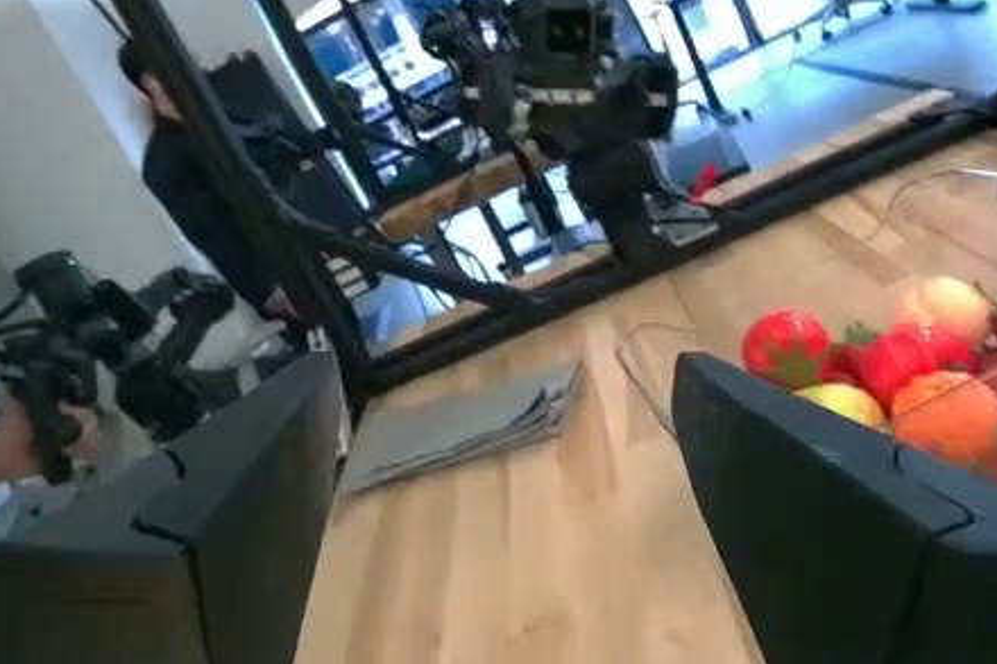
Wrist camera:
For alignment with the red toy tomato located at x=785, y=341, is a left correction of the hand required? no
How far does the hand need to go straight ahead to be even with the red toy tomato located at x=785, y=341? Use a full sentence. Measured along the approach axis, the fingertips are short of the red toy tomato located at x=785, y=341 by 32.1 cm.
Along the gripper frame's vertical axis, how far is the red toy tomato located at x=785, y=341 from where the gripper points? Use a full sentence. The TCP, moving up or down in the tool frame to center on the red toy tomato located at x=785, y=341, needs to go 15.6 cm down.
